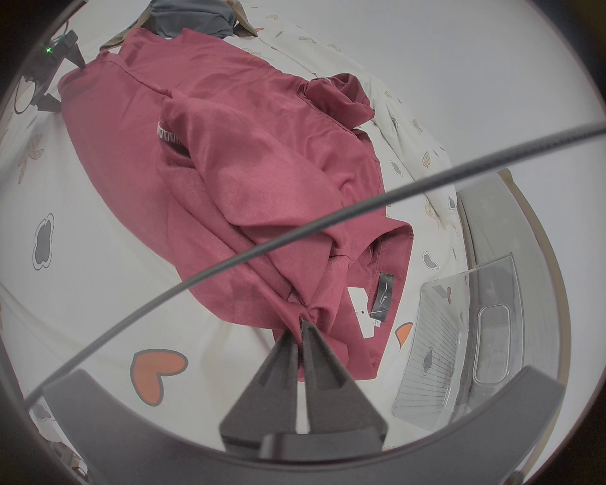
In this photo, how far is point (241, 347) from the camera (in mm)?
97

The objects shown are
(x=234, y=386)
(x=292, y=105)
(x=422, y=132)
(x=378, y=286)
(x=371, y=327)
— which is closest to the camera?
(x=234, y=386)

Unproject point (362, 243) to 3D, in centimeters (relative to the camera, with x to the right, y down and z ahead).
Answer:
(5.4, 0.1, 14.2)

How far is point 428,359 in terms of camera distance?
0.196 meters

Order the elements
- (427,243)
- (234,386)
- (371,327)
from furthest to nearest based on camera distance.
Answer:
(427,243), (371,327), (234,386)

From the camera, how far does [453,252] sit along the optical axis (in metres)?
0.398

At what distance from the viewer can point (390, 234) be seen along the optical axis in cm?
17.8

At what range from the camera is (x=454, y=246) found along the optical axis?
1.384ft

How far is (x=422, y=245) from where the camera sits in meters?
0.272

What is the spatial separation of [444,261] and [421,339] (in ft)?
0.748

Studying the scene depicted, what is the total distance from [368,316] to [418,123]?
0.994 meters

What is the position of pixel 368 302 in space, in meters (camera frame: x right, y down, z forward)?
(0.065, 0.059, 0.151)

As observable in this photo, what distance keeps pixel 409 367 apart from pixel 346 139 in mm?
344

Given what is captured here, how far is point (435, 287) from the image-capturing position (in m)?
0.220

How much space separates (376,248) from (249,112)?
8.99 inches

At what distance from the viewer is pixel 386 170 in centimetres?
30.0

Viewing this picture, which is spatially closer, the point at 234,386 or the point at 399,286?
the point at 234,386

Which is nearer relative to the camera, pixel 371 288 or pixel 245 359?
pixel 245 359

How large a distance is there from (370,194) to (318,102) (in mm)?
179

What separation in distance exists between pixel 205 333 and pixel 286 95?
0.314 m

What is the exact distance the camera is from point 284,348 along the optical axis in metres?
0.068

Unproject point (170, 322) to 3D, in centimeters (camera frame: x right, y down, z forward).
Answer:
(-8.4, 5.0, 8.0)

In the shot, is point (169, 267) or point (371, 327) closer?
point (169, 267)
